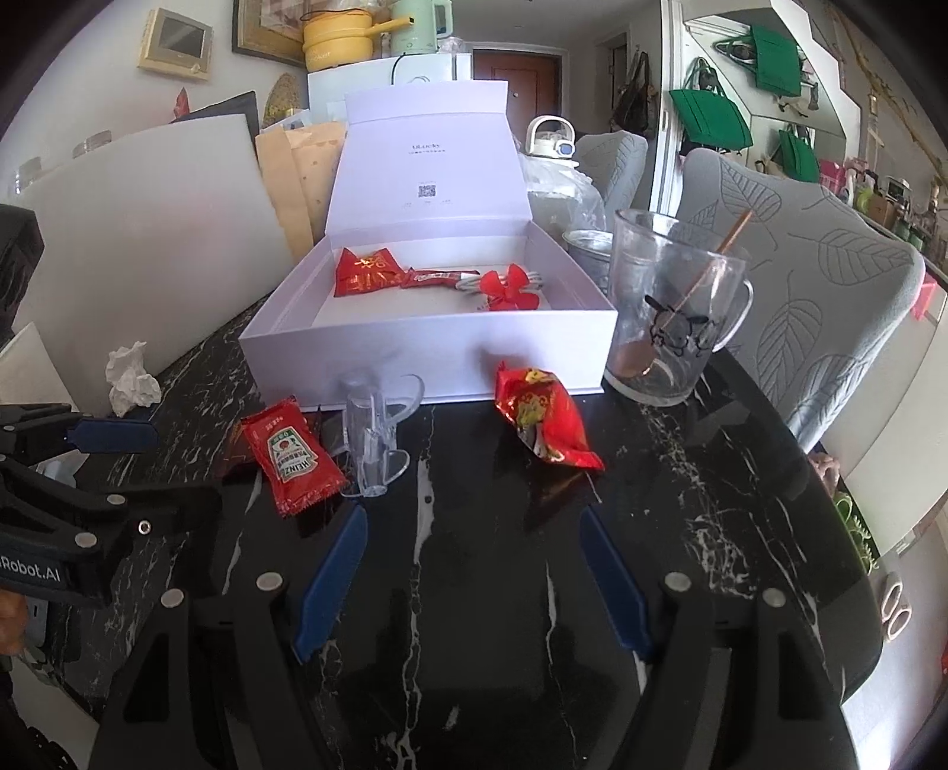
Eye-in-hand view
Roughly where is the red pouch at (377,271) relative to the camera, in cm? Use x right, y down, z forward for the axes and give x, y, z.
(-9.2, -13.5, 32.9)

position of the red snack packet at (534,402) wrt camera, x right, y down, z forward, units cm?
(3.1, -0.4, 17.8)

